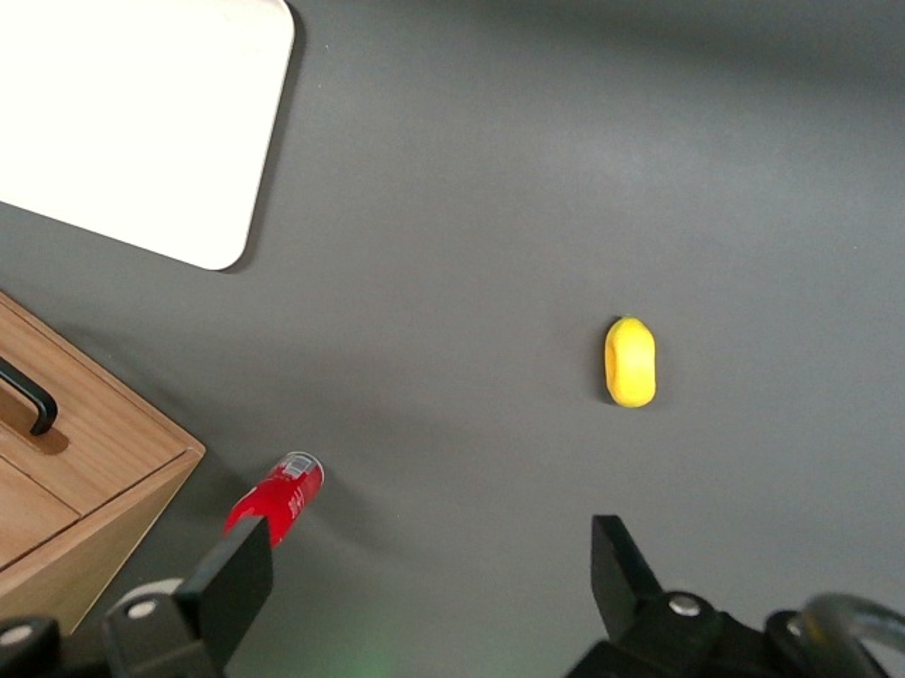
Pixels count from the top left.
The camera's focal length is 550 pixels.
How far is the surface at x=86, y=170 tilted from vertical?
Around 89°
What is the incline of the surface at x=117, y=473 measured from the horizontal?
Around 89°
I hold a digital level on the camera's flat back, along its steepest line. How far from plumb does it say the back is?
Around 78°
